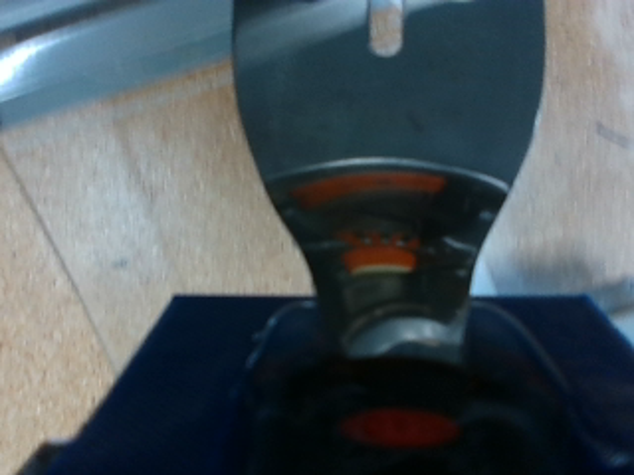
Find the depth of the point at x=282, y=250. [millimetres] 269 mm.
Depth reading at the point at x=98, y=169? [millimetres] 256 mm.
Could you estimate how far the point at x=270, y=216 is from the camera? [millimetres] 265 mm.
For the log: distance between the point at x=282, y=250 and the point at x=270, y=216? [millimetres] 16 mm.
